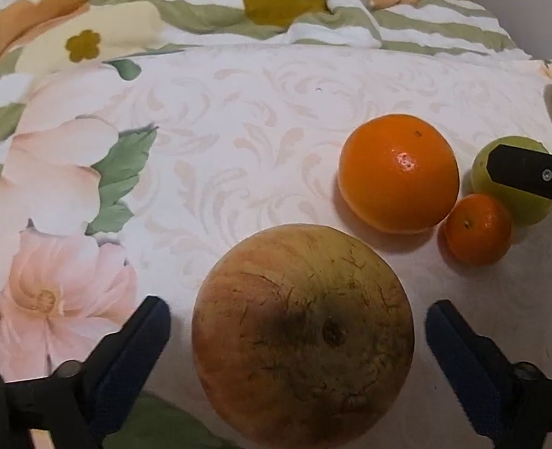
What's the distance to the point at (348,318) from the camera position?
8.4 cm
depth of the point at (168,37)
48.8 cm
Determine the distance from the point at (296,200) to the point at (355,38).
40.9 cm
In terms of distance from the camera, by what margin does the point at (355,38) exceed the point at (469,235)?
30.7 cm
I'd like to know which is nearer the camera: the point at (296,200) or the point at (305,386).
The point at (305,386)
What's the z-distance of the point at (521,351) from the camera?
13.5 cm
